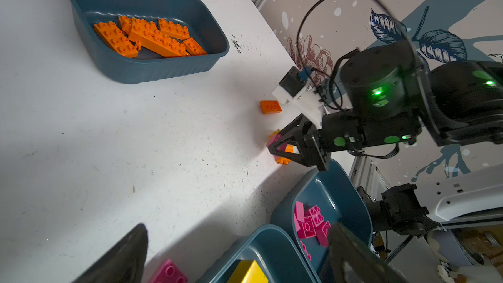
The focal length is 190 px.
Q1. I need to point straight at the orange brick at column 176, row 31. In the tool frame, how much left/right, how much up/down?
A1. left 12.3 cm / up 7.3 cm

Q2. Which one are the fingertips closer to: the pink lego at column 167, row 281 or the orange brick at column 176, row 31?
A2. the pink lego

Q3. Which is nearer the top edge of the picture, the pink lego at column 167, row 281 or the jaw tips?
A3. the jaw tips

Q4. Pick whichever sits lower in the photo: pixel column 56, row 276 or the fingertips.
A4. pixel column 56, row 276

